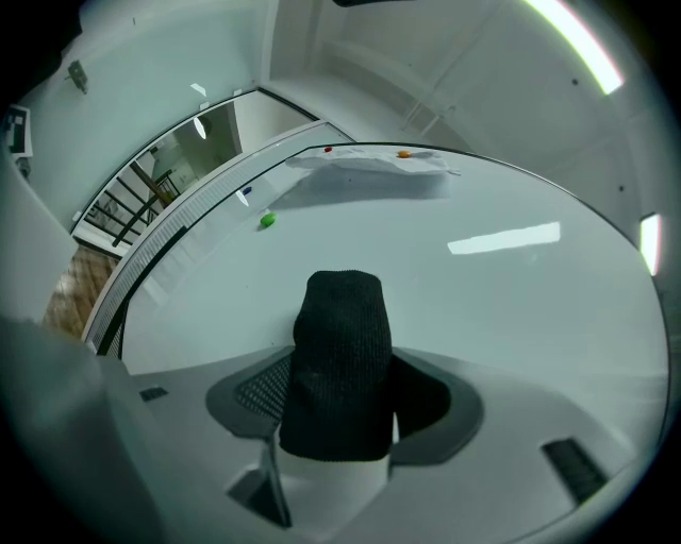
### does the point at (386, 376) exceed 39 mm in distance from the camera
yes

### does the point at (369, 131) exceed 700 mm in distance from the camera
yes

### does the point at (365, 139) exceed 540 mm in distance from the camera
yes

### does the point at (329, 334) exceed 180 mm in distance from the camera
no

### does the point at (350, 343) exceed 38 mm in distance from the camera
yes

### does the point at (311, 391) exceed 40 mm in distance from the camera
yes

